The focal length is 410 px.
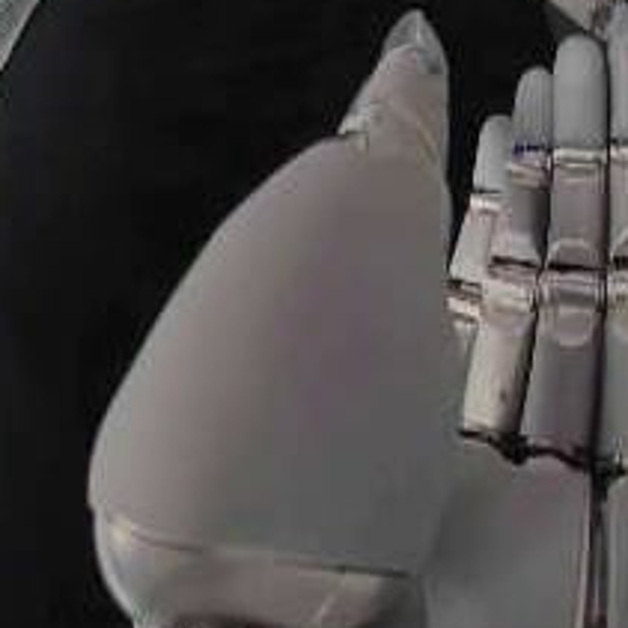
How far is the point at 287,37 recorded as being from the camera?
858mm

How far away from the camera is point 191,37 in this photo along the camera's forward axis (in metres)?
0.96

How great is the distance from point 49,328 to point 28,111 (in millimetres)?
699

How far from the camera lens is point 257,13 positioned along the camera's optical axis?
906 millimetres

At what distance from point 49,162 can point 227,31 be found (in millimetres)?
622

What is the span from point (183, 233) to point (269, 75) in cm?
34.1

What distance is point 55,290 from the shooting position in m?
0.92

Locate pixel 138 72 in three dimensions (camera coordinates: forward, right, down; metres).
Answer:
(0.999, -0.509, -0.507)

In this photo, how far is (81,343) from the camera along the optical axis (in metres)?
0.86

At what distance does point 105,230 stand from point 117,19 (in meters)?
0.64

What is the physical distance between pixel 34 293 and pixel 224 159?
0.60 m

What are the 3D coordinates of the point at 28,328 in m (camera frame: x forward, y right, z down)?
(0.920, -0.725, 0.067)

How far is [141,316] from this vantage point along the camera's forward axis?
827mm

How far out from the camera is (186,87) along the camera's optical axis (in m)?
0.92

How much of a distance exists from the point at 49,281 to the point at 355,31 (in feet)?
2.95

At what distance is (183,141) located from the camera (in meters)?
0.89

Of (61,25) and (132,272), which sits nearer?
(132,272)

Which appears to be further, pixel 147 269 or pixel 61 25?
pixel 61 25

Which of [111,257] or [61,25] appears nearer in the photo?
[111,257]

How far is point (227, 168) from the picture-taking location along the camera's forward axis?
82.9cm

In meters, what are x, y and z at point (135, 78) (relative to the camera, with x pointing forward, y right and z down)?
(0.997, -0.514, -0.491)
